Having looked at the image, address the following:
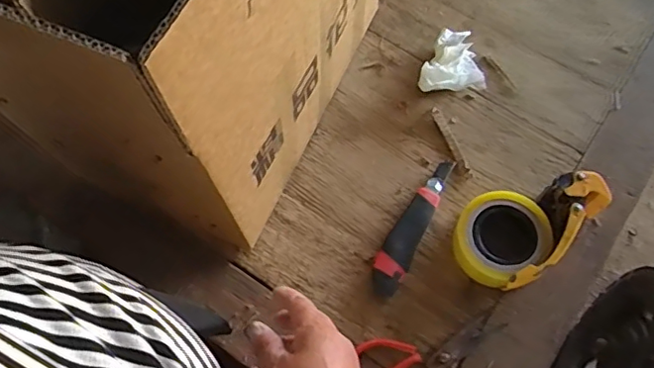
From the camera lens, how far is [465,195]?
2.349 ft

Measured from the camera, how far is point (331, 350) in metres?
0.418

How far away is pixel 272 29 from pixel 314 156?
0.317 m

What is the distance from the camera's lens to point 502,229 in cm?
65.5

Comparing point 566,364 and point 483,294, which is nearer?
point 483,294

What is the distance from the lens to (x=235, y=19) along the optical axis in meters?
0.369

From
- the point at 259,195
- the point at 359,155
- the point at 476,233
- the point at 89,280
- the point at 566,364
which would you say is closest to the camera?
the point at 89,280

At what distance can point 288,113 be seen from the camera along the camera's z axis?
580mm

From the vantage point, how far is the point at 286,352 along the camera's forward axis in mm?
423

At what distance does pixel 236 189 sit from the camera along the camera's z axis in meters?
0.524

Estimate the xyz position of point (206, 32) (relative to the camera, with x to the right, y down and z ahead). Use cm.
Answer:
(-7.2, -9.1, 34.1)

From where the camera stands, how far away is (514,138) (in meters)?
0.746

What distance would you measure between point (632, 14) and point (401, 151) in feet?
1.380

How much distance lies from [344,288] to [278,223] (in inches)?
4.55

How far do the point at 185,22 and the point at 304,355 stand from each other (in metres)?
0.244

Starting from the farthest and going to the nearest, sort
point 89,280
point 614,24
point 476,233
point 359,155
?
point 614,24 → point 359,155 → point 476,233 → point 89,280

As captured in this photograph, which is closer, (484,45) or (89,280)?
(89,280)

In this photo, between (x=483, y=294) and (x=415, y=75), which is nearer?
(x=483, y=294)

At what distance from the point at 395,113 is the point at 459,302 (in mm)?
263

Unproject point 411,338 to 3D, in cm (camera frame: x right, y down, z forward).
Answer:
(9.7, 17.7, 65.2)

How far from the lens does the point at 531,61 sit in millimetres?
797

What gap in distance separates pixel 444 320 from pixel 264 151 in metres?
0.293

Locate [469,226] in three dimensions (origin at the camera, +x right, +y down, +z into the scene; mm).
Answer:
(169, 50, 676)
